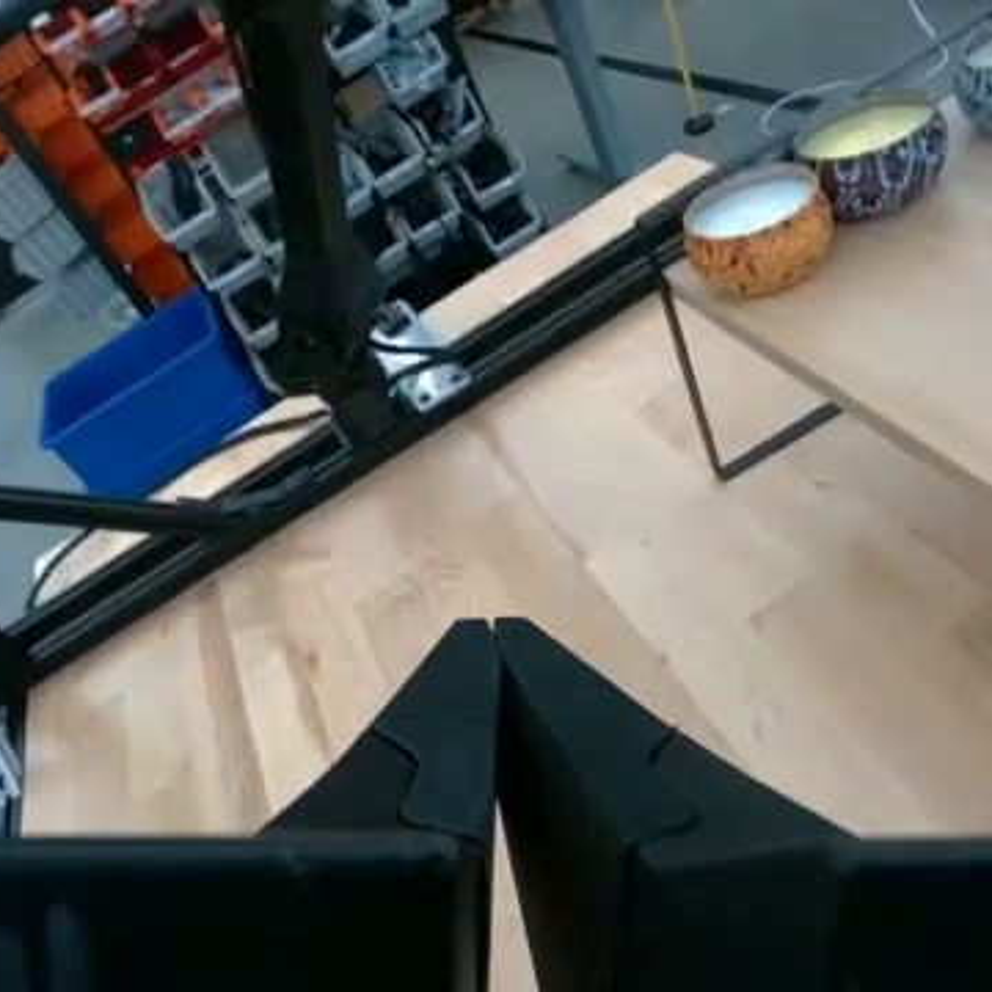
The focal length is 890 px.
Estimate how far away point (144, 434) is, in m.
2.22
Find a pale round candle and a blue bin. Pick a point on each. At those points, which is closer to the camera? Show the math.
Pale round candle: at (761, 205), depth ≈ 39.5 cm
Blue bin: at (141, 409), depth ≈ 219.4 cm
Compare the depths: 39.5 < 219.4
Closer to the camera: pale round candle
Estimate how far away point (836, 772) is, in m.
0.39
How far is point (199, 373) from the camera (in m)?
2.20
